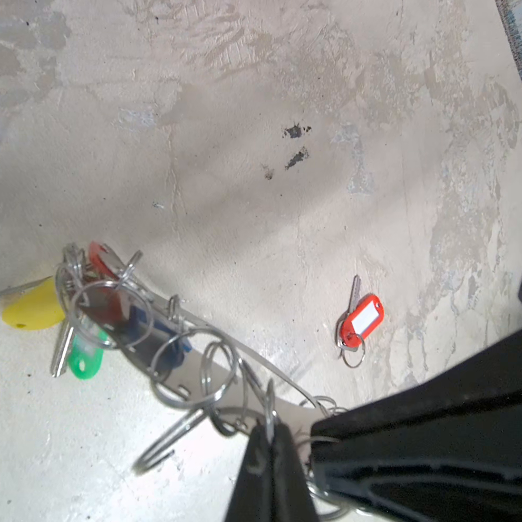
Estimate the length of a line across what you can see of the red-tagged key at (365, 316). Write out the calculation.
Real span ≈ 4.6 cm
Edges: (343, 343), (380, 300)
Span in pixels = √((380 - 343)² + (343 - 300)²) = 57 px
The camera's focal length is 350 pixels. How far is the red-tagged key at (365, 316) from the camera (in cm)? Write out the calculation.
Distance = focal length × real span / span in pixels = 350 × 4.6 / 57 = 28.2 cm
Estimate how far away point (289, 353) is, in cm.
24.1
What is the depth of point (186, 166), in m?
0.214
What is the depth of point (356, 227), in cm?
28.2
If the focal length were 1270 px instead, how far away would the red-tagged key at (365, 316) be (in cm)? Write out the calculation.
Distance = focal length × real span / span in pixels = 1270 × 4.6 / 57 = 102.5 cm
